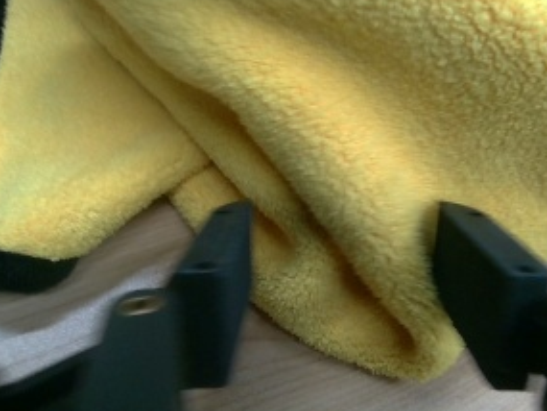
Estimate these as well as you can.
Q: Taking depth into account, what's the distance between the cloth seen at (357, 123) and the spot at pixel (302, 177)?
A: 1.7 centimetres
Q: Guess how far the spot at pixel (302, 177) is from the lens.
A: 9.3 centimetres
Q: Give me the range from the camera to the cloth seen at (357, 123).
A: 9.3 centimetres
Q: Estimate depth: the spot at pixel (306, 204).
A: 10.2 centimetres
Q: what is distance of the spot at pixel (225, 214) to the camera
A: 9.6 centimetres
Q: Judging by depth only, is the spot at pixel (212, 327) nearer to the viewer than the spot at pixel (269, 404)? True or false?
A: true
